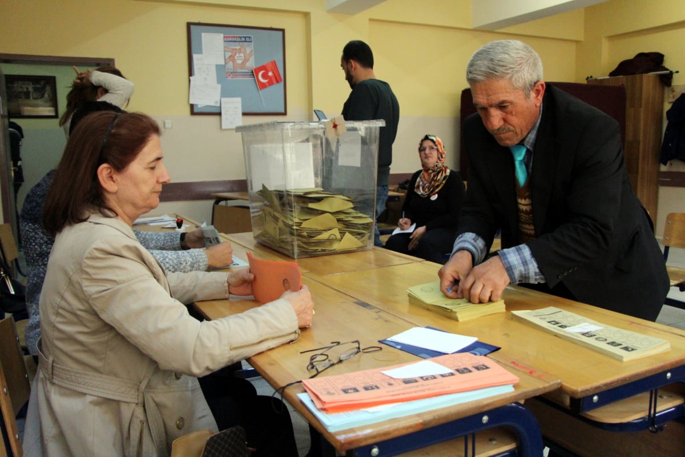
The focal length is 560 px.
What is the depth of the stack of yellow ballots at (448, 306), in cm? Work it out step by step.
Edges: (409, 287), (501, 312)
True span ≈ 23.5 cm
Span in pixels = √((501 - 409)² + (312 - 287)²) = 95 px
Depth = focal length × true span / span in pixels = 560 × 23.5 / 95 = 138.5 cm
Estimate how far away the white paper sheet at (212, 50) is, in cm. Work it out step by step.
Edges: (215, 33), (215, 64)
True span ≈ 30.5 cm
Span in pixels = 64 - 33 = 31 px
Depth = focal length × true span / span in pixels = 560 × 30.5 / 31 = 551.0 cm
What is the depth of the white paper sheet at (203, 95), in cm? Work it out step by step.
Edges: (189, 93), (220, 93)
True span ≈ 30.8 cm
Span in pixels = 220 - 189 = 31 px
Depth = focal length × true span / span in pixels = 560 × 30.8 / 31 = 556.4 cm
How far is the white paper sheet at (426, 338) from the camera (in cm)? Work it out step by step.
Edges: (386, 340), (477, 338)
True span ≈ 19.3 cm
Span in pixels = √((477 - 386)² + (340 - 338)²) = 91 px
Depth = focal length × true span / span in pixels = 560 × 19.3 / 91 = 118.8 cm
